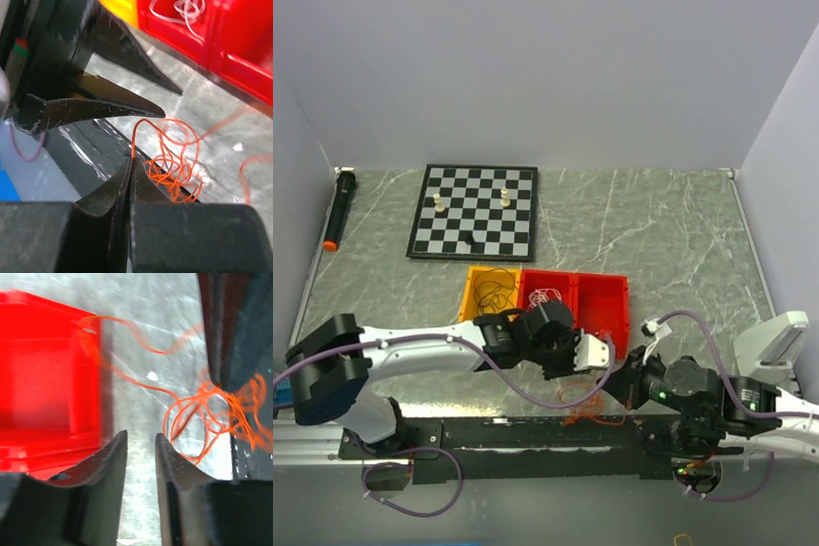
The approach-axis offset between the TCP and the red bin located at x=26, y=387 is 9.0cm.
Seen from the wrist camera, the red bin located at x=26, y=387 is offset from the fingertips by 13.1cm to the left.
